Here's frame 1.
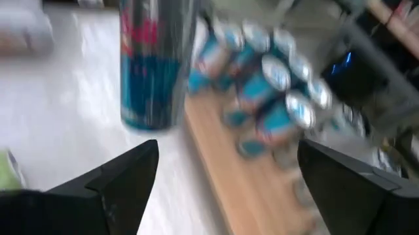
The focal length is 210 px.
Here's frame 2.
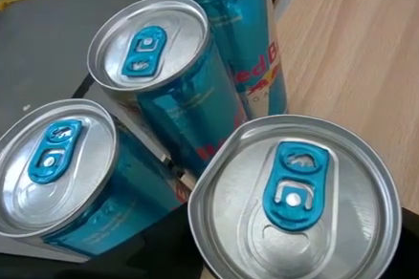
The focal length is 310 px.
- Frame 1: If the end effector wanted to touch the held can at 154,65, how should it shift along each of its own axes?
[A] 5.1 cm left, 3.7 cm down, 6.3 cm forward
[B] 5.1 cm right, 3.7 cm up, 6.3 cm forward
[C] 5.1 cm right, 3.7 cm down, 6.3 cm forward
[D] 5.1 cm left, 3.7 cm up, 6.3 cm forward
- D
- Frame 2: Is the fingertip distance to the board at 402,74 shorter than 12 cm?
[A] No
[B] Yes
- A
